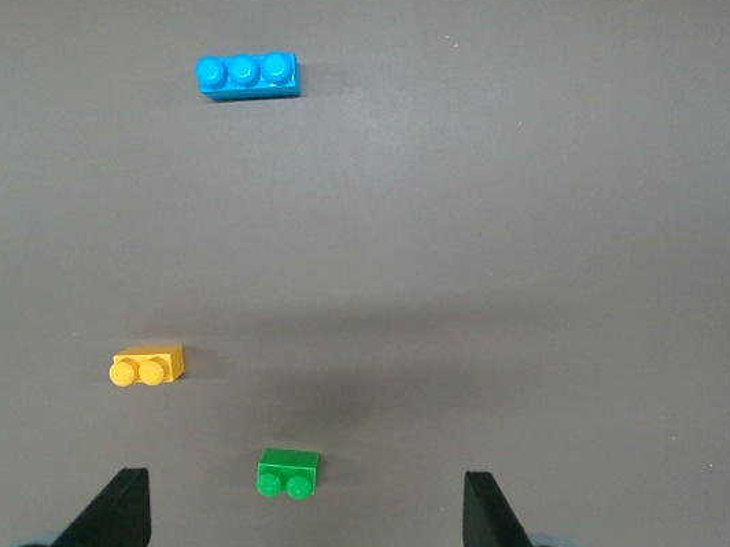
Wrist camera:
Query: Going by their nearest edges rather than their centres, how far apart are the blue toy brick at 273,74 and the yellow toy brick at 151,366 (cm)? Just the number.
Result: 26.3
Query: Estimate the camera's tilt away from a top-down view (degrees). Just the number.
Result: 8
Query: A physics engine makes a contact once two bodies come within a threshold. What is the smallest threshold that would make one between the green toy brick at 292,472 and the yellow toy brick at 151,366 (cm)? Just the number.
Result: 12.7
